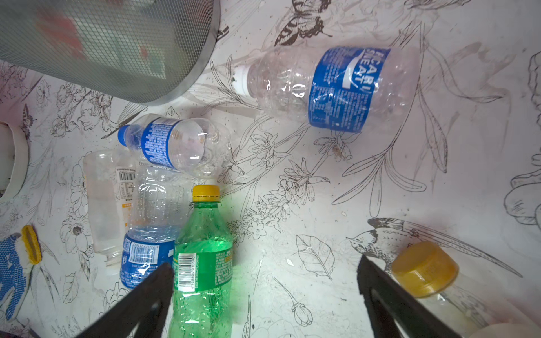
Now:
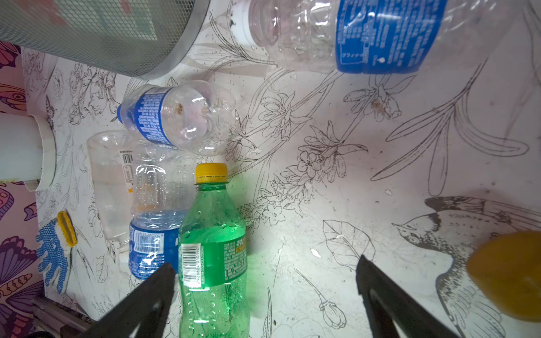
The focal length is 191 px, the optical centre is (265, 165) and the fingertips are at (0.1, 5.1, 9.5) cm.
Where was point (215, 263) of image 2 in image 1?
[208, 270]
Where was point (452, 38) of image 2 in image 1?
[376, 119]
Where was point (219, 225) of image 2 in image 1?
[212, 238]
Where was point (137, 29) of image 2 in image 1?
[151, 69]
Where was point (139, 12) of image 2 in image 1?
[155, 58]
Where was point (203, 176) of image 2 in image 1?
[200, 196]
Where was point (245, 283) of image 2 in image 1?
[229, 292]
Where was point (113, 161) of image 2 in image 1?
[110, 177]
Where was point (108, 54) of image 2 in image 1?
[116, 84]
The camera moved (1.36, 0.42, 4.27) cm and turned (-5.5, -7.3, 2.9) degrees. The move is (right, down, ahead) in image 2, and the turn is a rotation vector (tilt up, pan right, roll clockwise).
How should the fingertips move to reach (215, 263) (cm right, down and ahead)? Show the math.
Match in image 1: (208, 270)
Lens distortion: small
With the camera's turn undone = (208, 270) rotated by (5.5, 7.3, -2.9) degrees = (240, 247)
Parallax in x = 240 - 215 = 25 px
Pixels from centre = 240 - 265 = -25 px
Depth = (focal length * move right - pixels from centre * move ahead) / parallax = (191 * 1.36 - (-25) * 4.27) / 25 = (259.76 - (-106.75)) / 25 = 366.51 / 25 = 14.7 cm
Right of the camera ~ -3.8 cm
Down from the camera ~ 7.1 cm
Offset = (right, down, depth) - fingertips = (-3.8, 7.1, 14.7) - (0.1, 5.1, 9.5) = (-3.9, 2.0, 5.2) cm
Is that point where the fingertips would close? no
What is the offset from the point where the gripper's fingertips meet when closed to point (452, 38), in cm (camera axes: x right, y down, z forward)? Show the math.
Match in image 1: (376, 119)
Lens distortion: small
With the camera's turn undone = (376, 119) rotated by (5.5, 7.3, -2.9) degrees = (412, 87)
Parallax in y = 87 - 38 = 49 px
Pixels from centre = 87 - 165 = -78 px
Depth = (focal length * move down - pixels from centre * move ahead) / parallax = (191 * 0.42 - (-78) * 4.27) / 49 = (80.22 - (-333.06)) / 49 = 413.28 / 49 = 8.4 cm
Right of the camera ~ 8.3 cm
Down from the camera ~ -5.3 cm
Offset = (right, down, depth) - fingertips = (8.3, -5.3, 8.4) - (0.1, 5.1, 9.5) = (8.2, -10.4, -1.1) cm
Is that point where the fingertips would close? no
